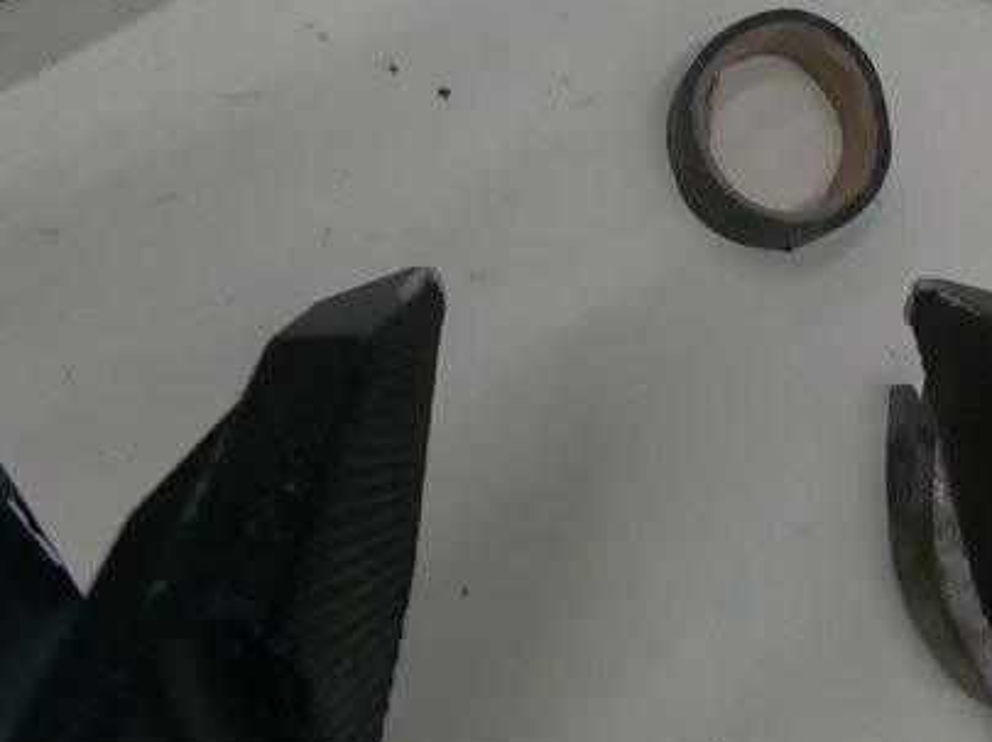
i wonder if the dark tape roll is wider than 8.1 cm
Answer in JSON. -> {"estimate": false}
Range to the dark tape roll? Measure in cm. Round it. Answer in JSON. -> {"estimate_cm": 18}
